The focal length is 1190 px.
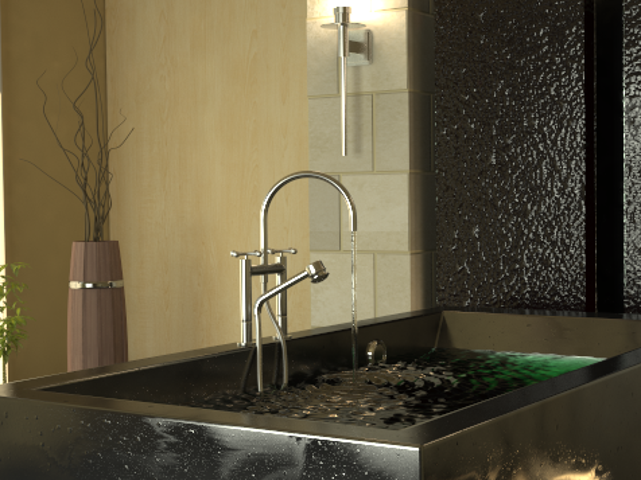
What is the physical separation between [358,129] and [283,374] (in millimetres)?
1680

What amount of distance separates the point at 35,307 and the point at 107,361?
2.91 feet

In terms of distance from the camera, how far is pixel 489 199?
4.39 m

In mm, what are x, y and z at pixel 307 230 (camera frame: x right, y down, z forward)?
(-56, -41, 5203)

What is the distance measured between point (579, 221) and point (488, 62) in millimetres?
676

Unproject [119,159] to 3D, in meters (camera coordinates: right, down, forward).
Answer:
(-0.98, -0.39, 5.79)

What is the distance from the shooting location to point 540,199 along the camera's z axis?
4281 mm

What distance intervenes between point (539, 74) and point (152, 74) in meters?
2.11

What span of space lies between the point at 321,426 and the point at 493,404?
376 millimetres

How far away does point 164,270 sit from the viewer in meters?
5.66

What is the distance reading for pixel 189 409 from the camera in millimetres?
2182

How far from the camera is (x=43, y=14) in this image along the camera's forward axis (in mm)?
5474

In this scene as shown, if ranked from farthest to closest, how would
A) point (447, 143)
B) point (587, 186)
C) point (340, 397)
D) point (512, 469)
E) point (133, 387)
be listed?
point (447, 143) > point (587, 186) > point (340, 397) > point (133, 387) > point (512, 469)

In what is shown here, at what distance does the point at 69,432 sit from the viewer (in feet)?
7.38

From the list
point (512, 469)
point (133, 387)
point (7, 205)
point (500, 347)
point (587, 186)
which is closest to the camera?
point (512, 469)

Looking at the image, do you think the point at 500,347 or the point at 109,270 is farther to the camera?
the point at 109,270

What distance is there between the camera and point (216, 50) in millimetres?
5442

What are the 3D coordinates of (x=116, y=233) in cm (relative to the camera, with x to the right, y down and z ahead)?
(-100, -3, 582)

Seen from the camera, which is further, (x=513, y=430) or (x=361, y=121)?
(x=361, y=121)

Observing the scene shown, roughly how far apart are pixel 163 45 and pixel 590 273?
95.2 inches

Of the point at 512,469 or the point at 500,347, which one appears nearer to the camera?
the point at 512,469

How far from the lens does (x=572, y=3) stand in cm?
419

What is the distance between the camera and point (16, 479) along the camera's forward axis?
233cm
